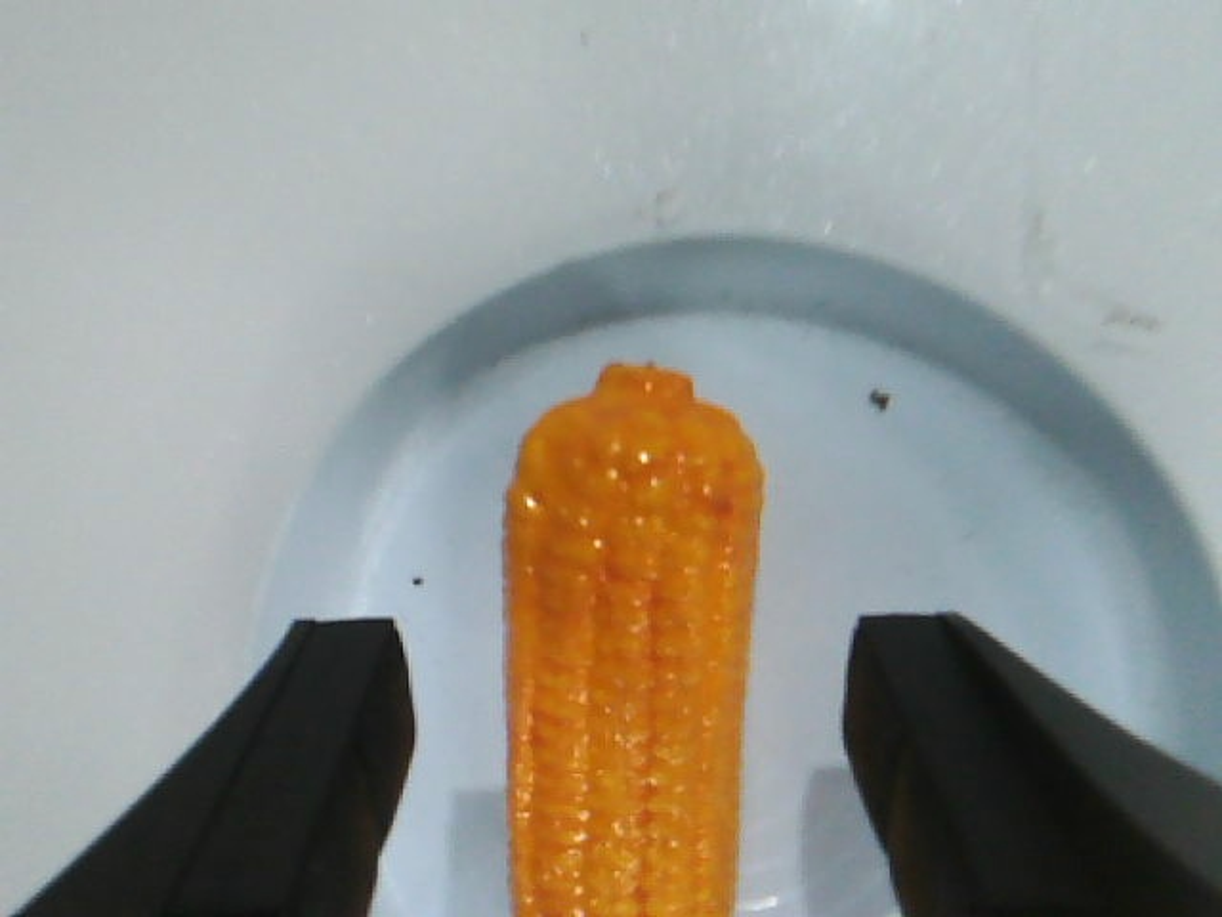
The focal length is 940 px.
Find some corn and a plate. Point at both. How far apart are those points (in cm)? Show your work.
Corn: pixel (634, 497), depth ~ 13.7 cm
Plate: pixel (951, 472), depth ~ 17.1 cm
Difference across the image ~ 5.9 cm
Depth difference = 17.1 - 13.7 = 3.4 cm
Distance = sqrt(difference across the image**2 + depth difference**2) = sqrt(5.9**2 + 3.4**2) = 6.8 cm
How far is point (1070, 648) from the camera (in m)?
0.168
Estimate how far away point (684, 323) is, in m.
0.180
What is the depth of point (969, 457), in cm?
17.1
